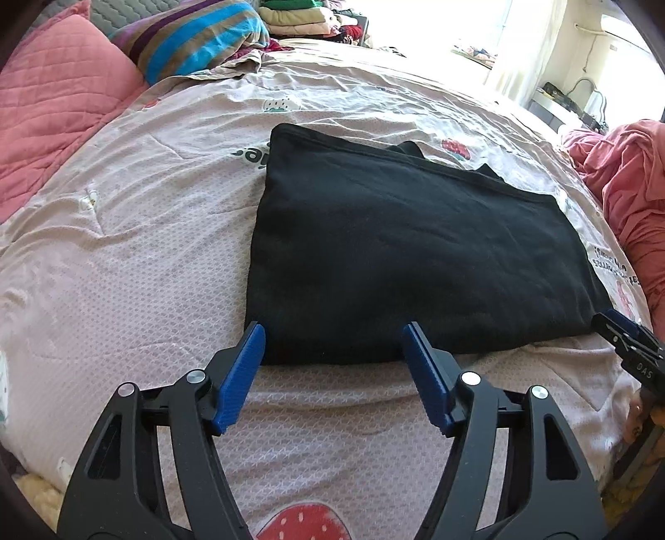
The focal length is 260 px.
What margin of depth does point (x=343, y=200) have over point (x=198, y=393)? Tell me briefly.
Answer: Taking point (x=198, y=393) as the reference, point (x=343, y=200) is farther away by 0.117 m.
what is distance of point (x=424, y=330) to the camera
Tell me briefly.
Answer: The camera sees point (x=424, y=330) at a depth of 0.130 m.
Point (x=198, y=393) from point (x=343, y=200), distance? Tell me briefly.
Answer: The distance from point (x=198, y=393) to point (x=343, y=200) is 0.154 m.
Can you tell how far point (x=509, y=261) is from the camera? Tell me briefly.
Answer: From where the picture was taken, point (x=509, y=261) is about 0.188 m away.
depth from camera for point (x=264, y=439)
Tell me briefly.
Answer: The distance from the camera to point (x=264, y=439) is 0.103 m.
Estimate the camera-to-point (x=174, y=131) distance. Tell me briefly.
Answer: Looking through the camera, point (x=174, y=131) is about 0.268 m away.
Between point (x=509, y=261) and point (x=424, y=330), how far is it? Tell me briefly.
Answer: In the real scene, point (x=424, y=330) and point (x=509, y=261) are separated by 0.128 m, point to point.
